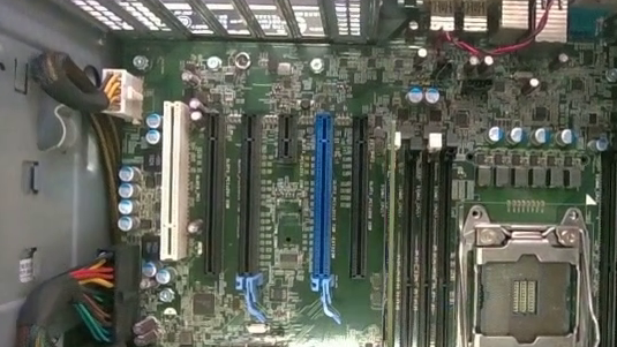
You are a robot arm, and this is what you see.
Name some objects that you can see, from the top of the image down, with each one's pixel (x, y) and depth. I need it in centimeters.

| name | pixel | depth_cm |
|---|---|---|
| multicolored wire bundle | [111, 85] | 22.8 |
| white power connector | [128, 106] | 24.0 |
| multicolored wire bundle | [106, 129] | 24.5 |

